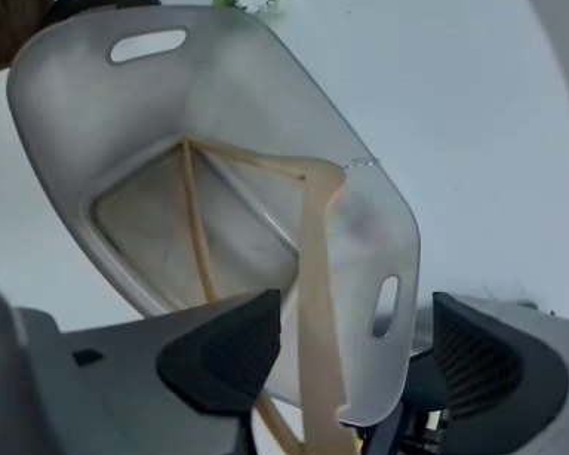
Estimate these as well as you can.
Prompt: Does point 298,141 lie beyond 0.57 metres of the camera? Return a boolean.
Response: False

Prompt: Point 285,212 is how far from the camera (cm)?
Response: I'd estimate 40.6 centimetres.

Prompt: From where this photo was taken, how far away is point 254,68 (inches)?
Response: 9.4 inches, roughly.

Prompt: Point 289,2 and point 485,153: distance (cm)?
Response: They're about 52.8 centimetres apart.

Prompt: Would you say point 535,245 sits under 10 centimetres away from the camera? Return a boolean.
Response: False

